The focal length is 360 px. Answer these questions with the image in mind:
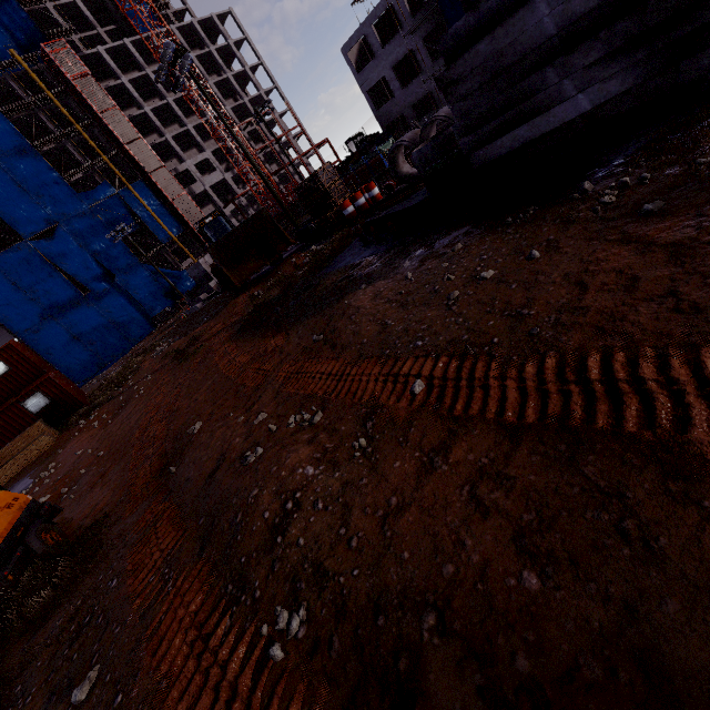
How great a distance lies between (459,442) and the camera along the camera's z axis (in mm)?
2762

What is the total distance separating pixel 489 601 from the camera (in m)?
1.85

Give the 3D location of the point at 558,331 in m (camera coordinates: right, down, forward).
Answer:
(1.81, -0.21, 3.16)

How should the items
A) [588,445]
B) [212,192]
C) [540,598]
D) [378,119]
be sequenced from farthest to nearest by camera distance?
[212,192] > [378,119] > [588,445] > [540,598]

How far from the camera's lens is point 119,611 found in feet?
11.0

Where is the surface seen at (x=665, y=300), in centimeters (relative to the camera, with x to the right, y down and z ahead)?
(242, -43, 277)

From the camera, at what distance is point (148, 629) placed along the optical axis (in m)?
2.98

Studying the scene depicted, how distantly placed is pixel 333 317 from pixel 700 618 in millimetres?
5882

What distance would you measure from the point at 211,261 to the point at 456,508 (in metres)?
32.2

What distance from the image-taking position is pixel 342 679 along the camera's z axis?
199 cm

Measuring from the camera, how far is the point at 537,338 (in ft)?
10.6

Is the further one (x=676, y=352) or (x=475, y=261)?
(x=475, y=261)

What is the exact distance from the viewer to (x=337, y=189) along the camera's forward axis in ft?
58.1

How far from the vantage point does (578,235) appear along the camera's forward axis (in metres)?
4.15

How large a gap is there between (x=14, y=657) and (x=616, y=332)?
22.7ft

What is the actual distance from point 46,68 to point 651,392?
68.6 metres

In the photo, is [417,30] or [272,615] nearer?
[272,615]

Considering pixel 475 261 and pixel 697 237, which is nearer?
pixel 697 237

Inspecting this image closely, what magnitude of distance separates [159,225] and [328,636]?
58.0 metres

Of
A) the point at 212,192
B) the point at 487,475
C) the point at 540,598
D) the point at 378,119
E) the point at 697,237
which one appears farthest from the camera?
the point at 212,192

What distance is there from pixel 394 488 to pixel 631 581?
1.48 metres

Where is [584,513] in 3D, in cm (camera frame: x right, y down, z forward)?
(123, 85, 190)

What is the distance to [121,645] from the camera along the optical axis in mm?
3016
